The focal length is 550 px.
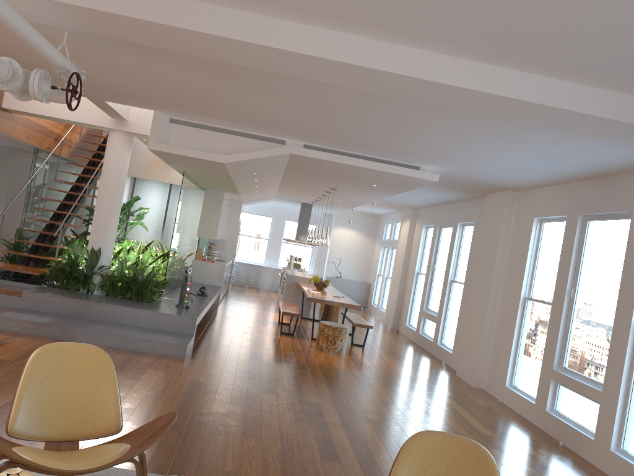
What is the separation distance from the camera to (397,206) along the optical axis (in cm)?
1237

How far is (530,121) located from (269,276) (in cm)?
1294

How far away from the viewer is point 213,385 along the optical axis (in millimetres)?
5353

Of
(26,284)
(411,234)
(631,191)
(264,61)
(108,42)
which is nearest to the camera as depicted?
(264,61)

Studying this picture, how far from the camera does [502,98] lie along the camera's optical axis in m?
3.46

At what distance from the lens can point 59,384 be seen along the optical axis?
294 cm

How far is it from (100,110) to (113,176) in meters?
0.89

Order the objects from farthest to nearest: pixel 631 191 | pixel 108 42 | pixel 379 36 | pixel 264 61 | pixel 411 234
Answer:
pixel 411 234 → pixel 631 191 → pixel 108 42 → pixel 264 61 → pixel 379 36

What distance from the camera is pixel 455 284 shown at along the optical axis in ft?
30.7

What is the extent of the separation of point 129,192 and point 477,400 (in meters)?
8.20

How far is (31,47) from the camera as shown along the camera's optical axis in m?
3.25

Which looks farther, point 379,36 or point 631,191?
point 631,191

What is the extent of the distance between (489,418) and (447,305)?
3.63 metres

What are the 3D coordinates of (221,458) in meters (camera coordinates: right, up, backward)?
(-0.64, -1.47, -3.66)

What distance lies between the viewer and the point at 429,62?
3360 millimetres

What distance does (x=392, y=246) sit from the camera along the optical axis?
45.5 ft

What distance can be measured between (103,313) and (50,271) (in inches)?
45.6

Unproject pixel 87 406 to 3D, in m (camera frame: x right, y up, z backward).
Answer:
(-1.24, -0.91, -2.96)

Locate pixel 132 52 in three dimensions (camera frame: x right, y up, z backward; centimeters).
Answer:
(-140, 140, -415)

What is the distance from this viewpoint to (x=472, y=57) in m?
3.33

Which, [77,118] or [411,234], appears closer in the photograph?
[77,118]

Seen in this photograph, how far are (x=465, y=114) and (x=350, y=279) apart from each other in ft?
39.2

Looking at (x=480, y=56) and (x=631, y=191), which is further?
(x=631, y=191)
